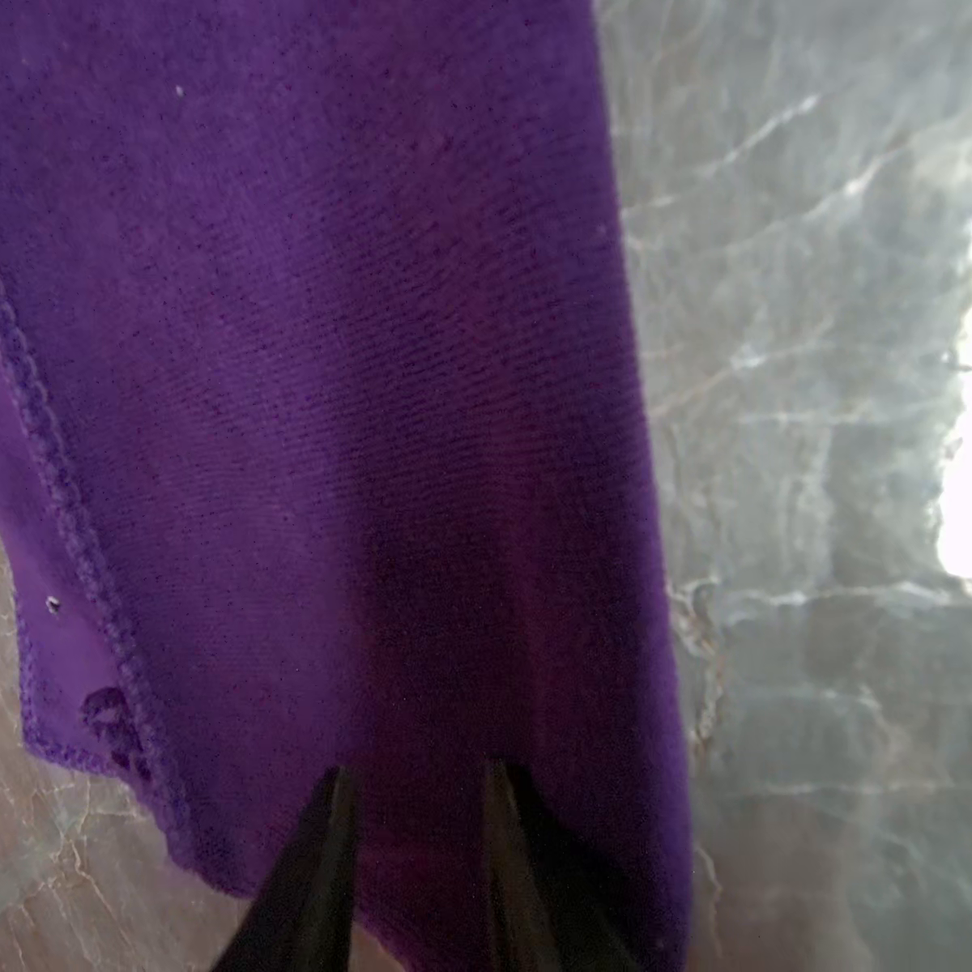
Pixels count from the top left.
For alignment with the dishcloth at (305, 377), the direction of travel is left.
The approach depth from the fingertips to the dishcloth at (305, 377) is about 2.1 cm.
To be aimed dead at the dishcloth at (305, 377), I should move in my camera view up.
